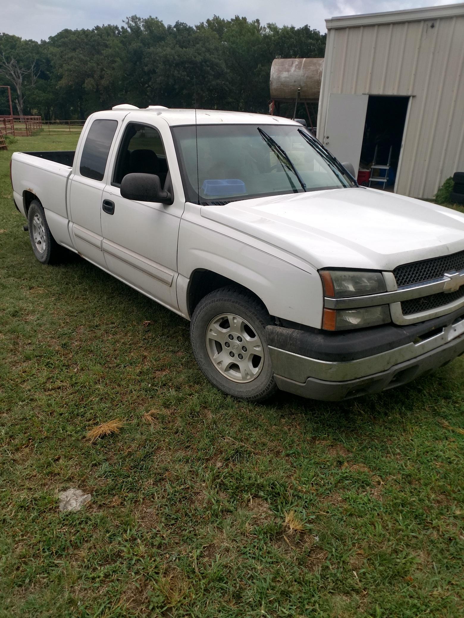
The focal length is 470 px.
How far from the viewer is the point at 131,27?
62812mm

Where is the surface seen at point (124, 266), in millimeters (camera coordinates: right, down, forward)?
(-936, -368, 4109)

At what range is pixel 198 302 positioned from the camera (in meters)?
3.53

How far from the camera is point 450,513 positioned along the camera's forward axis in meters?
2.37

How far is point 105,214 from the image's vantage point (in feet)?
13.6

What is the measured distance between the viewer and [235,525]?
2.30 metres

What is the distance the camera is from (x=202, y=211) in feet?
10.4

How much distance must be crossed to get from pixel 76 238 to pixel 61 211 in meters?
0.41

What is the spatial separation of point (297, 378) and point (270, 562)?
956 mm

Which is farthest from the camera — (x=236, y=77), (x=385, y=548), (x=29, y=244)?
(x=236, y=77)

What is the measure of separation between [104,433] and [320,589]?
1.55 m

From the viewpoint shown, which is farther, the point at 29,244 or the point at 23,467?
the point at 29,244

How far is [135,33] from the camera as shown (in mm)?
62062

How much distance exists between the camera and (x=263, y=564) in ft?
6.91

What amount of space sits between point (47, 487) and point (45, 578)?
0.57 m

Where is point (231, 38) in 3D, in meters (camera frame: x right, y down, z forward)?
(-0.06, -36.24, 63.31)

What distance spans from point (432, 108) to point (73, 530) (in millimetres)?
10692

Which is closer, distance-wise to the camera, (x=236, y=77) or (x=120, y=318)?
(x=120, y=318)

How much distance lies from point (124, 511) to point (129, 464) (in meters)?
0.36

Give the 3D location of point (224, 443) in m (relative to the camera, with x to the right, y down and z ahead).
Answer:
(-0.05, 0.81, 2.86)

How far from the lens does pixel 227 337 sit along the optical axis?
3205mm

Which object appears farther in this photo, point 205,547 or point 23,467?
point 23,467

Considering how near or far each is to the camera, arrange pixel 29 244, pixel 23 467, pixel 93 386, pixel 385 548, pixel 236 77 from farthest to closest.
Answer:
pixel 236 77 > pixel 29 244 > pixel 93 386 > pixel 23 467 > pixel 385 548
